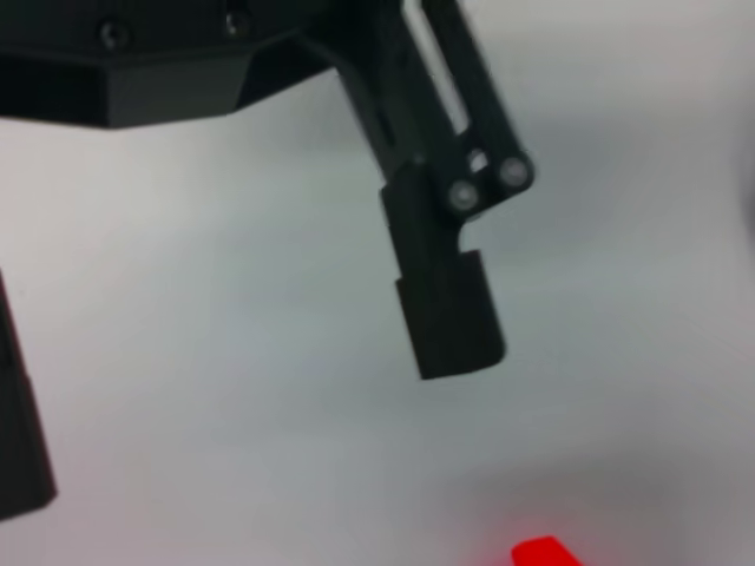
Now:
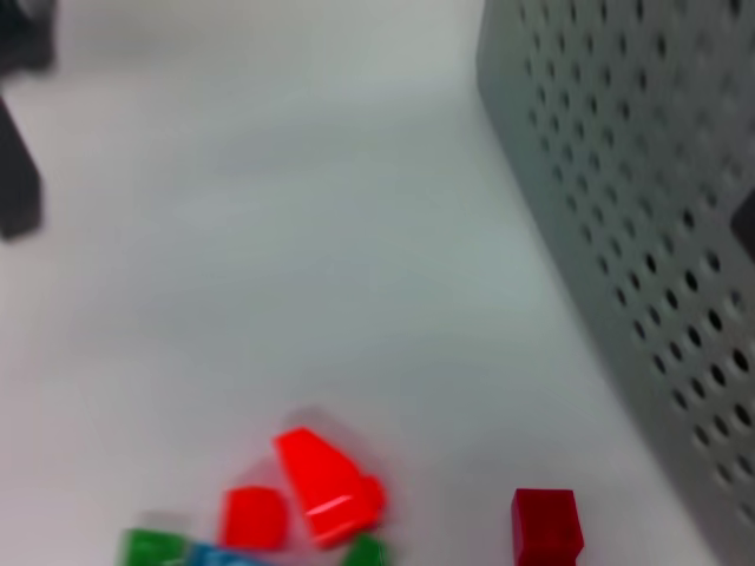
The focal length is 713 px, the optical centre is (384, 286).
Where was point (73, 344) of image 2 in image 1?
[332, 400]
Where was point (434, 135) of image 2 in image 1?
[704, 242]
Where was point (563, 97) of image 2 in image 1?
out of view
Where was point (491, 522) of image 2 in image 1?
out of view
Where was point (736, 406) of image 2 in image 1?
out of view
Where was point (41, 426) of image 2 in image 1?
[296, 475]
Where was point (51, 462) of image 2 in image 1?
[302, 514]
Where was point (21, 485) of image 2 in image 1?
[273, 531]
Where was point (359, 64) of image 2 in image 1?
[629, 157]
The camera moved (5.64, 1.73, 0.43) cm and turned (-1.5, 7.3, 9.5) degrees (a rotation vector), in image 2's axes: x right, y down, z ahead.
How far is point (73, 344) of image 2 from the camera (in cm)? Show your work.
Match in image 1: (332, 400)
Lens distortion: small
Without the rotation = (332, 400) rotated by (1.5, -7.3, -9.5) degrees = (259, 397)
Disparity in x = 259 - 73 = 186 px
Pixels from centre = 259 - 384 = -125 px
Depth = (focal length · move right - pixels from centre · move ahead) / disparity = (713 · 5.64 - (-125) · 0.43) / 186 = (4021.32 - (-53.75)) / 186 = 4075.07 / 186 = 21.9 cm
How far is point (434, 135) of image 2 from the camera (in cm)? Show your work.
Match in image 1: (704, 242)
Lens distortion: small
Without the rotation = (704, 242) rotated by (1.5, -7.3, -9.5) degrees = (589, 183)
Disparity in x = 589 - 434 = 155 px
Pixels from centre = 589 - 384 = 205 px
Depth = (focal length · move right - pixels from centre · move ahead) / disparity = (713 · 5.64 - 205 · 0.43) / 155 = (4021.32 - 88.15) / 155 = 3933.17 / 155 = 25.4 cm
